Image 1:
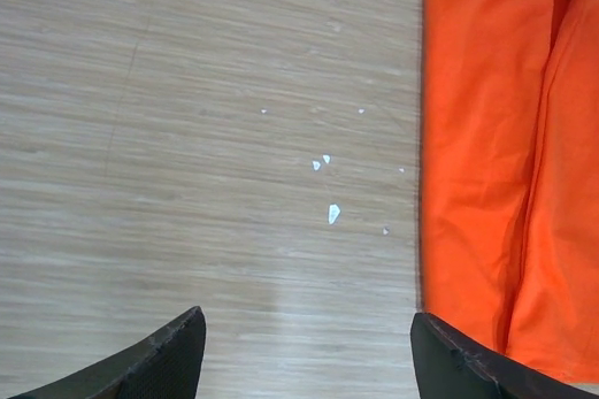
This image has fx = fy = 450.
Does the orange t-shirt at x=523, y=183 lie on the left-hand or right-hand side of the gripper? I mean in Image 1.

right

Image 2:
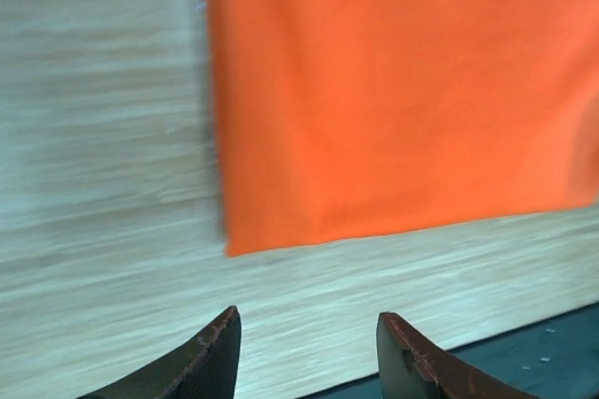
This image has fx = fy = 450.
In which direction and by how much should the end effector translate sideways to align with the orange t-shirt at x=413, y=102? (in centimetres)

right by 4.2

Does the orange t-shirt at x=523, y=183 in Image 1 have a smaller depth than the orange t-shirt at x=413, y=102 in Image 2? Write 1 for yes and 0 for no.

0

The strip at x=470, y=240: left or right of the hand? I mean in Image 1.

right

